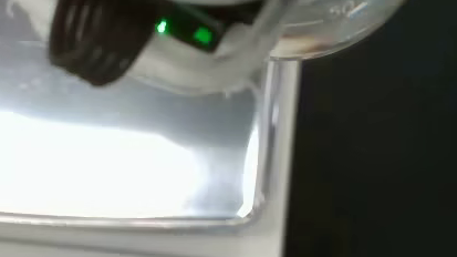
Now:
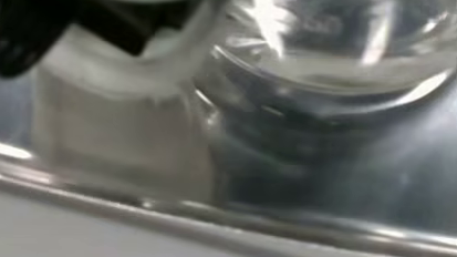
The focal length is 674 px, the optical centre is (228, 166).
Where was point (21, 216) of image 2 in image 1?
out of view
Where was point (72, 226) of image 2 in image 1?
[4, 251]
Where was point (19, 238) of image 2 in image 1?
out of view
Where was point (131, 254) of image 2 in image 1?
out of view
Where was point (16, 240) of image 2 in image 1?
out of view
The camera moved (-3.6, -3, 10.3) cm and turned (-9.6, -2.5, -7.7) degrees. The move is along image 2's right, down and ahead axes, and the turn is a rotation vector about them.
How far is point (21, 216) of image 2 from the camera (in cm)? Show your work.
Match in image 1: out of view, so can't triangulate
Estimated depth ≈ 12.4 cm
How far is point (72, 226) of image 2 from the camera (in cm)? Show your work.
Match in image 1: (4, 251)
Lens distortion: small
Corrected for the turn = (4, 251) rotated by (9.6, 2.5, 7.7) degrees = (35, 109)
Disparity in y = 109 - 226 = -117 px
Pixels from centre = 109 - 166 = -57 px
Depth = (focal length × move down - pixels from centre × move ahead) / disparity = (674 × (-3) - (-57) × 10.3) / (-117) = (-2022 - (-587.1)) / (-117) = -1434.9 / (-117) = 12.3 cm
